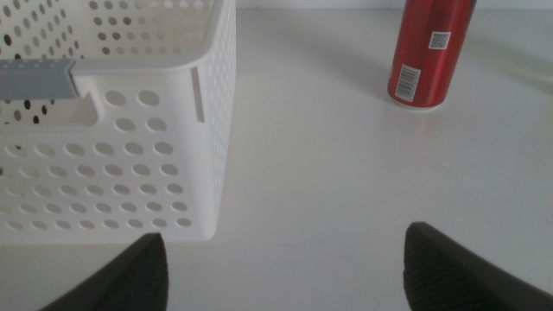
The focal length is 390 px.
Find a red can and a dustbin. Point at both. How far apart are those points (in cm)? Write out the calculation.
Red can: pixel (429, 52), depth ≈ 33.0 cm
Dustbin: pixel (113, 121), depth ≈ 20.3 cm
Gap across the image ≈ 22.2 cm
Depth gap = 33.0 - 20.3 = 12.7 cm
Straight-line distance = sqrt(gap across the image^2 + depth gap^2) = sqrt(22.2^2 + 12.7^2) = 25.6 cm
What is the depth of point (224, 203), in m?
0.289
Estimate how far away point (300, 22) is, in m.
0.548
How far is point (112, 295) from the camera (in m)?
0.082
